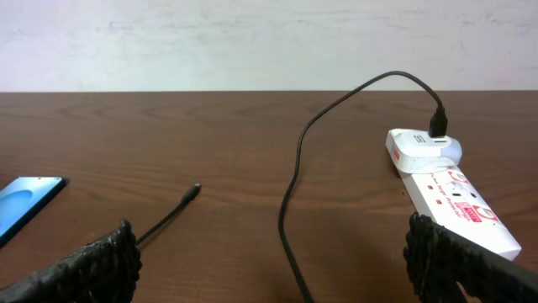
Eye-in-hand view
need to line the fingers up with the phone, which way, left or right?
left
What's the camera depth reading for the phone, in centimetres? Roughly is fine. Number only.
35
